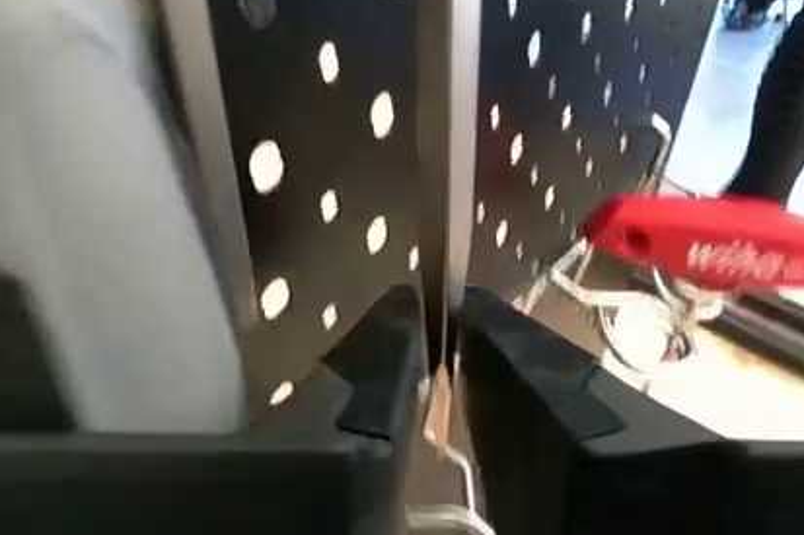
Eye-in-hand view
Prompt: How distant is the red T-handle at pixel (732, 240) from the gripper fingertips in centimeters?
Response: 9.9

